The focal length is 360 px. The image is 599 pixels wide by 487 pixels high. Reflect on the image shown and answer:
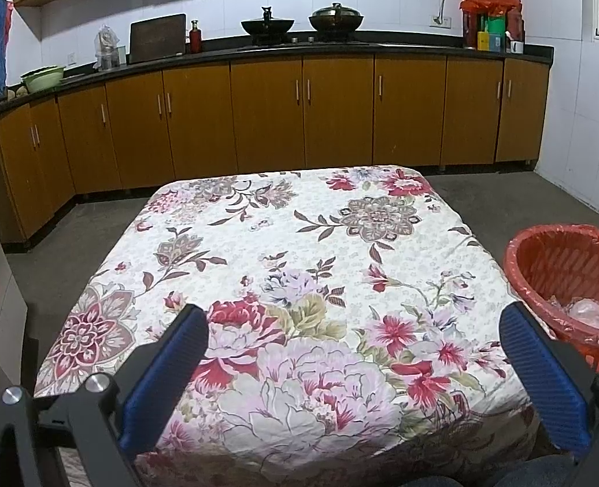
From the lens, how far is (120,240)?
0.553 meters

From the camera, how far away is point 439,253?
1.472ft

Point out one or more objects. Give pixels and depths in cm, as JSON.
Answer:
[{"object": "bench", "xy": [300, 261], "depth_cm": 46.7}]

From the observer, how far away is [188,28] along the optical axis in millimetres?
2000

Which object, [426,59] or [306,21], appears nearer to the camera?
[426,59]

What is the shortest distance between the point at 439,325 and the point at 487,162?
2014 mm

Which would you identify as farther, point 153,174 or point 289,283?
point 153,174

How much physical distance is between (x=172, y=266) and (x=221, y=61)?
1533 millimetres

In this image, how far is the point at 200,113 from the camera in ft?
5.817

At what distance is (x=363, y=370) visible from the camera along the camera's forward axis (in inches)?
11.97

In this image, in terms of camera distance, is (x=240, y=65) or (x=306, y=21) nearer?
(x=240, y=65)

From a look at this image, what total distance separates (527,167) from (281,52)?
5.854ft

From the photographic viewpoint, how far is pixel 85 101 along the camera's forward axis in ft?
5.530

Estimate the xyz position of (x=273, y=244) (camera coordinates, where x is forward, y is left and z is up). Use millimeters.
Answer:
(507, 37, -1)

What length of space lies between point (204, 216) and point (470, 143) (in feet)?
6.036

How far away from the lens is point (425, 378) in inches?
11.25

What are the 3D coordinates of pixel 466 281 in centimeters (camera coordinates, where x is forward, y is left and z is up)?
(39.2, -19.8, -4.9)

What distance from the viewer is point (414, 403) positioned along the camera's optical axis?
0.874 feet
